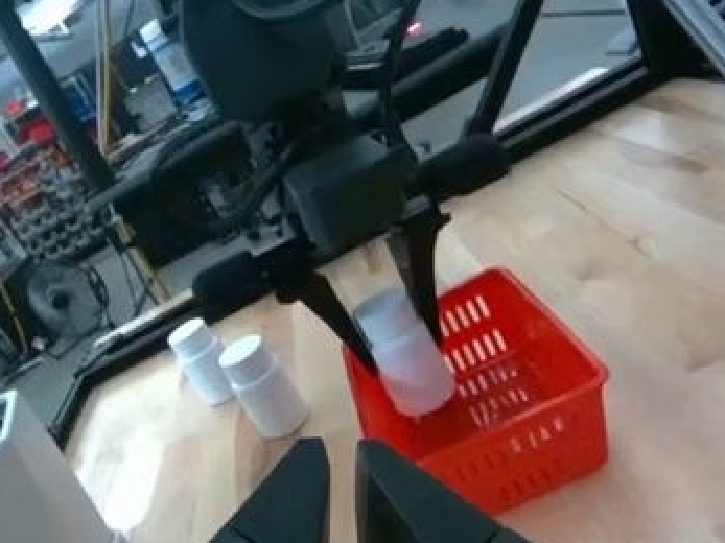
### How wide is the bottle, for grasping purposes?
Something like 0.036 m.

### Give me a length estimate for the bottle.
Looks like 0.078 m.

